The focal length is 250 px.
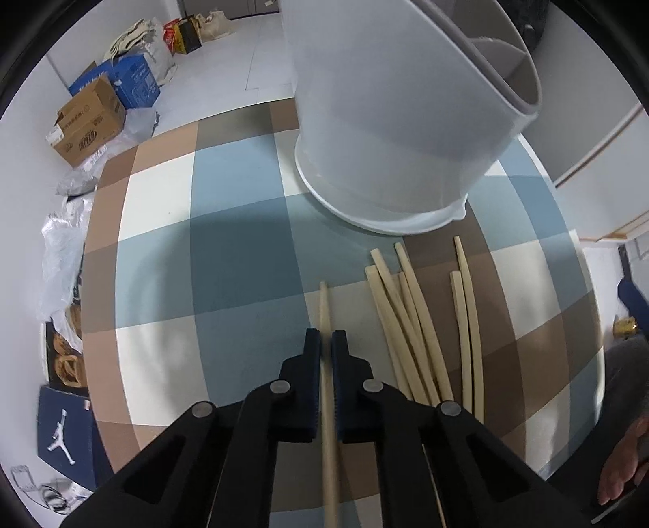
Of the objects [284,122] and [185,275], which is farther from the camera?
[284,122]

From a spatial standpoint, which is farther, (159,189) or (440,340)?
(159,189)

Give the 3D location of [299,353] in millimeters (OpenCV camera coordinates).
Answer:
(-14, 42, 133)

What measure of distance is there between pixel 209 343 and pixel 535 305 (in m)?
0.234

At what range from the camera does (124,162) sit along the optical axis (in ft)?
0.541

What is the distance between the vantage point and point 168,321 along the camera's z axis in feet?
0.436

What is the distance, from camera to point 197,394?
123 millimetres

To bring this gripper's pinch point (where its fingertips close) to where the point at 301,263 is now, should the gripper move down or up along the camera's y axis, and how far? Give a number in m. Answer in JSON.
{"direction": "up", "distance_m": 0.043}

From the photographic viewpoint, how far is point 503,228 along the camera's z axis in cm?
16.0

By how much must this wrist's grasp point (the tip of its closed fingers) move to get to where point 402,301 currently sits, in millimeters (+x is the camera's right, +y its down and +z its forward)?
(45, -20, 8)

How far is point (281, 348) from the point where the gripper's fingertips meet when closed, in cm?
2.4

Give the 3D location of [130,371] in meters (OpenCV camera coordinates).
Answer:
(-0.129, 0.063, 0.121)

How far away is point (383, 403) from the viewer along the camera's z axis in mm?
68

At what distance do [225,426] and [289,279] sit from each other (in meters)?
0.093

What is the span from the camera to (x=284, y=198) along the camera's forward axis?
159mm

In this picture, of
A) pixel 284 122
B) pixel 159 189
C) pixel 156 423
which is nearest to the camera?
pixel 156 423

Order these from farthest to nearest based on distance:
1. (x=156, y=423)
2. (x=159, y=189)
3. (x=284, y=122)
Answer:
(x=284, y=122) > (x=159, y=189) > (x=156, y=423)

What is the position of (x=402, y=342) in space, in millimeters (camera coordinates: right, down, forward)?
(43, 36, 129)

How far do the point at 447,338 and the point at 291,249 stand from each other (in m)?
0.110

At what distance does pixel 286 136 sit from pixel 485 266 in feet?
0.589

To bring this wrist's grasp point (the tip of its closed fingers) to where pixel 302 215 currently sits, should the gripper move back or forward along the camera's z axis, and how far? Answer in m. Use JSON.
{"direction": "forward", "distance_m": 0.025}

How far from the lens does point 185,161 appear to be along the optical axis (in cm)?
16.6

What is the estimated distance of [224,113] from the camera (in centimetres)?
18.2

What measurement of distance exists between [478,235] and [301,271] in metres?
0.130

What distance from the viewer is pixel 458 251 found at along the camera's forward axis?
15.0cm

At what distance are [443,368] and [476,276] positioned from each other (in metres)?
0.068
